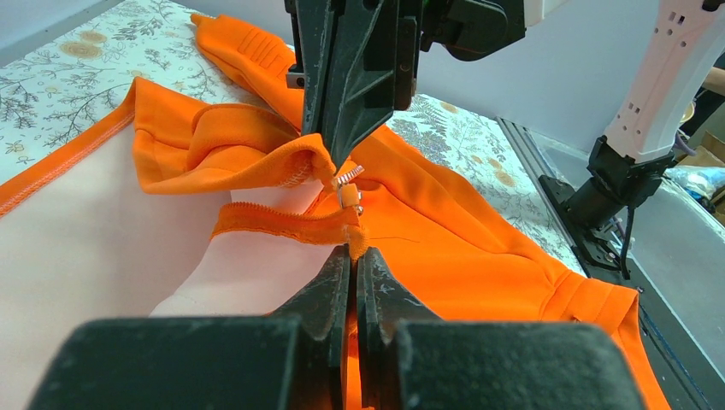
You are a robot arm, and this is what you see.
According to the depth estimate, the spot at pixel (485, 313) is 0.339 meters from the camera.
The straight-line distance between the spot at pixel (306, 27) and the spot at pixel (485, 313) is 0.286 meters.
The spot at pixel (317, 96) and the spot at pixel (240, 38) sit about 0.478 meters from each other.
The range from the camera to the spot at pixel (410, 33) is 0.187 meters.
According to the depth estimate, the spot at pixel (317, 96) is 0.160 meters from the camera.
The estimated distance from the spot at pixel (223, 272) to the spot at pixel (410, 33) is 0.156 meters.
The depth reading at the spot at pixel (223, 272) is 0.191 meters.
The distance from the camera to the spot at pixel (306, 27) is 0.165 meters.
